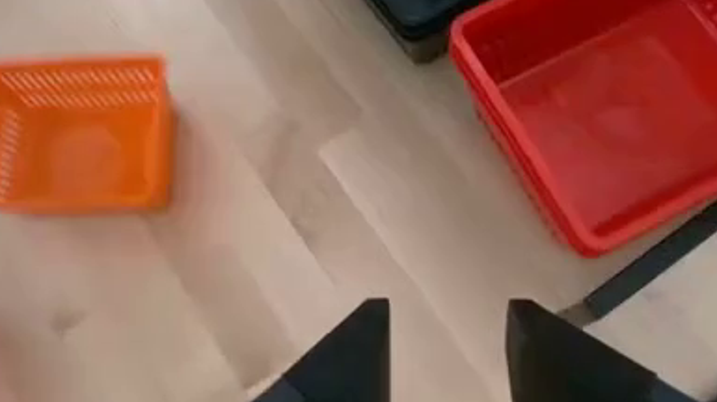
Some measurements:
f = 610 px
To point right at the red basket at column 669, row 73, I need to shift 5 inches to the right and 1 inch up.
